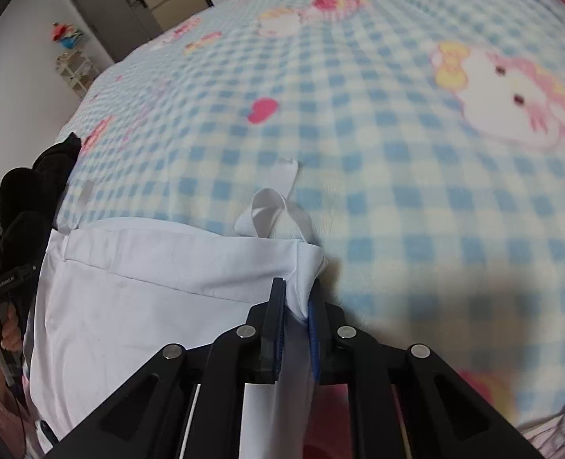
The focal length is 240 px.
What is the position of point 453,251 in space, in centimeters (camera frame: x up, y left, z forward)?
(-1.0, -7.4, 8.4)

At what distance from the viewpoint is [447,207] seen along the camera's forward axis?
0.092 m

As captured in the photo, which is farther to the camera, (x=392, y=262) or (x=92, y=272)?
(x=92, y=272)

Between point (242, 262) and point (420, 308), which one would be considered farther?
point (242, 262)

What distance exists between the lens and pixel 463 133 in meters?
0.100

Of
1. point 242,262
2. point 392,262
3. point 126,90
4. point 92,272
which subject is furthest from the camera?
point 126,90

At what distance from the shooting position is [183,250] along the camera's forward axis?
0.425ft

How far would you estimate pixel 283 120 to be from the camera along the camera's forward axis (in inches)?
6.08

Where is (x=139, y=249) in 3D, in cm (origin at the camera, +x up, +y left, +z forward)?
(-1.4, 9.8, 14.2)

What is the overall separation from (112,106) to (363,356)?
2.107ft

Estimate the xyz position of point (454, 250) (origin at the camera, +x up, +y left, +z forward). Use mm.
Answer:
(-10, -74, 84)

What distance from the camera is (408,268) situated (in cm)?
9.0

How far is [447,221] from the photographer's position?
9.0 cm

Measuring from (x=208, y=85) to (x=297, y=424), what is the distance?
29.8 cm

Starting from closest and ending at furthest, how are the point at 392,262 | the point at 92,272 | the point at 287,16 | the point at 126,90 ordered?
the point at 392,262
the point at 92,272
the point at 287,16
the point at 126,90

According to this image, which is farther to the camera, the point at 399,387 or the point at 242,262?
the point at 242,262

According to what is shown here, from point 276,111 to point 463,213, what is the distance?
0.461 ft

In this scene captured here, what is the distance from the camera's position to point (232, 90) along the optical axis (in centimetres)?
19.9

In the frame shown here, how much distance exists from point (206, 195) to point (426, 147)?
0.439ft

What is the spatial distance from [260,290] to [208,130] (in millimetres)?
138

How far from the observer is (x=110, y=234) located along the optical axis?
159 millimetres

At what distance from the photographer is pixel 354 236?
105 mm

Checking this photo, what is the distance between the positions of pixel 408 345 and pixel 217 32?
0.588 meters
